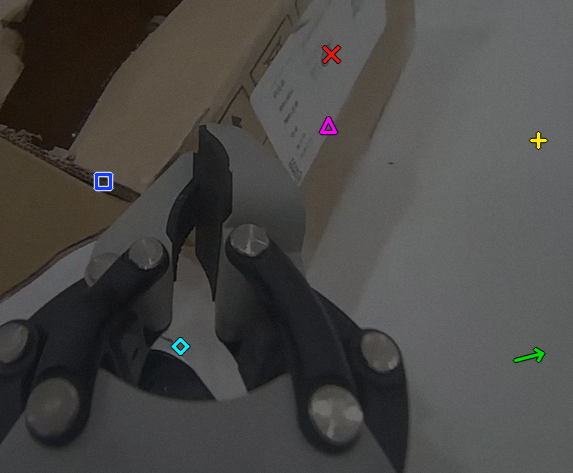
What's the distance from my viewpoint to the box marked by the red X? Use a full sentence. The picture puts the box marked by the red X at a depth of 18.7 centimeters.
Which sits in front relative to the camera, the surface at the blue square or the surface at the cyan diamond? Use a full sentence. For the surface at the blue square versus the surface at the cyan diamond, closer to the camera is the surface at the blue square.
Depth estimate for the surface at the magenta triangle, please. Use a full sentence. The surface at the magenta triangle appears at a camera distance of 21.3 centimeters.
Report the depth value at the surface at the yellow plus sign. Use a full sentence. The depth of the surface at the yellow plus sign is 24.9 centimeters.
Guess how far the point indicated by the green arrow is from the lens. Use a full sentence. The distance between the camera and the point indicated by the green arrow comes out to 21.6 centimeters.
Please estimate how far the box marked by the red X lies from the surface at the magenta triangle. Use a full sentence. The real-world distance between the box marked by the red X and the surface at the magenta triangle is approximately 4.1 centimeters.
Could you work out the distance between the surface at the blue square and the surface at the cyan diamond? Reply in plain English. Straight-line distance, the surface at the blue square to the surface at the cyan diamond: 13.8 centimeters.
